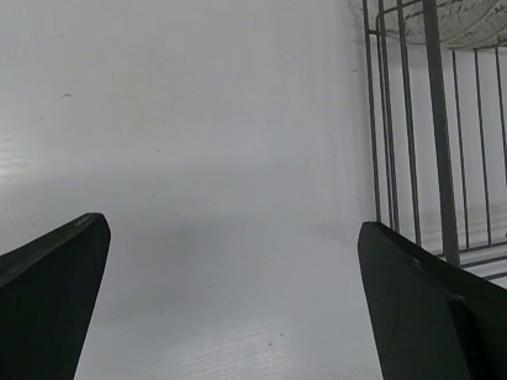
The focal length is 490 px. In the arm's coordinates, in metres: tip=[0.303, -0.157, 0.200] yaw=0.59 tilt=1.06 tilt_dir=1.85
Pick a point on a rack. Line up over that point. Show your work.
Rack: at (468, 151)
Going straight down, the gripper lands at: (106, 222)
Error right in the picture ~ 0.337 m
Error up in the picture ~ 0.069 m
Picture right, in the arm's axes = (cos(yaw), sin(yaw)) = (cos(0.59), sin(0.59)) = (0.831, 0.556)
Picture up, in the arm's axes = (-sin(yaw), cos(yaw)) = (-0.556, 0.831)
Move = error right * picture right + error up * picture up = 0.337 * (0.831, 0.556) + 0.069 * (-0.556, 0.831) = (0.242, 0.245) m
Target = tip + move = (0.303, -0.157) + (0.242, 0.245) = (0.545, 0.088) m
Distance to move = sqrt(0.242**2 + 0.245**2) = 0.344 m
Lined up before moving (within 0.02 m)? 0.344 >= 0.02, so no
